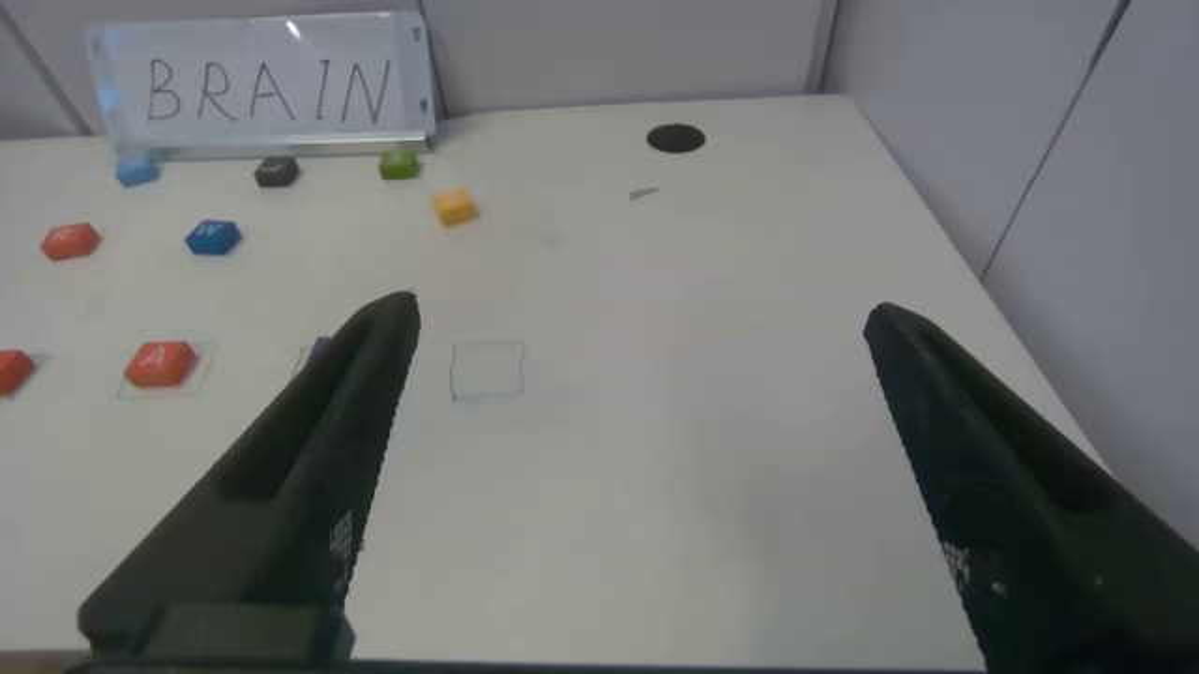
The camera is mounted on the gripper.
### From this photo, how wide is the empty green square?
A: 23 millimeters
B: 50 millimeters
B

